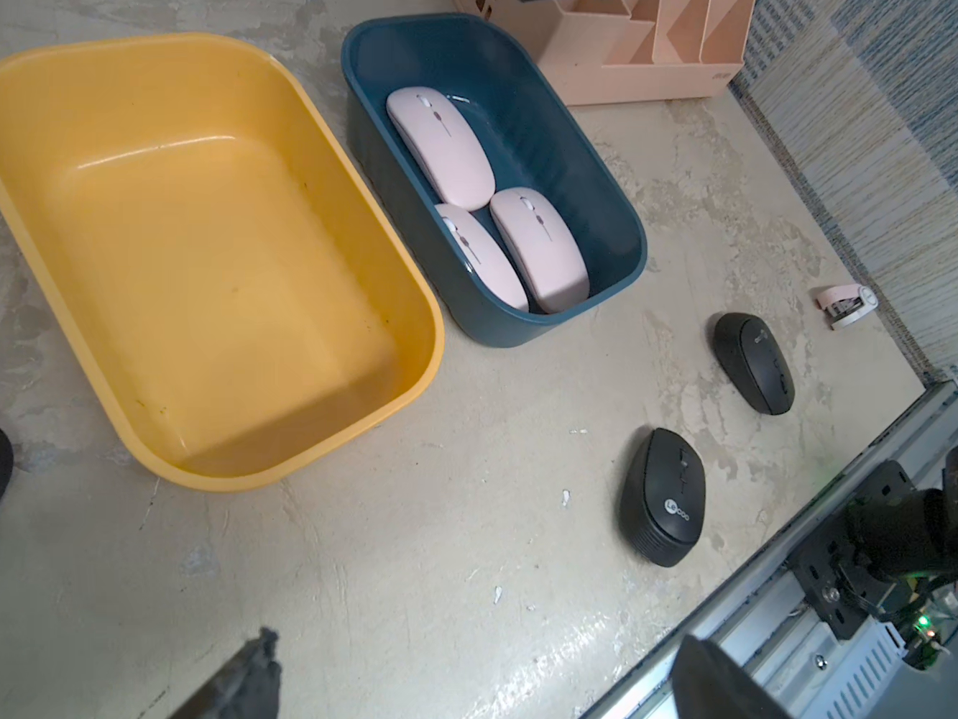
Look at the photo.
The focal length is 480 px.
How far does the arm still need to advance before the fingertips are even with the yellow bin at (x=248, y=314) (cm)? approx. 22.0 cm
From the wrist camera, does the matte black oval mouse at (x=665, y=482) show up left or right of the gripper? right
left shift needed to align gripper with the yellow bin at (x=248, y=314)? yes
From where this photo was taken, how far away is the matte black oval mouse at (x=665, y=482) (cm)? approx. 34.4 cm
